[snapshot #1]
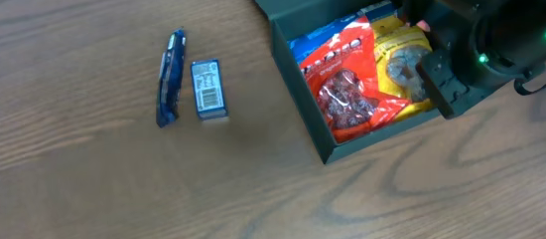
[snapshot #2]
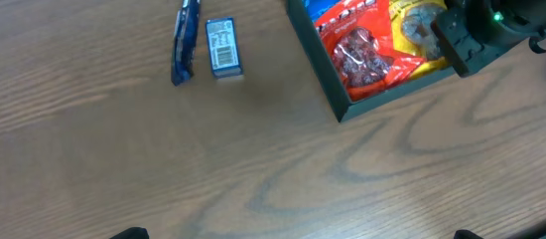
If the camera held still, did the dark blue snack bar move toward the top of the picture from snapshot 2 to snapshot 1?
No

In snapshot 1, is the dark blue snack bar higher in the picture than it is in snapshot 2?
No

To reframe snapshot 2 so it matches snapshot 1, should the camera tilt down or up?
Up

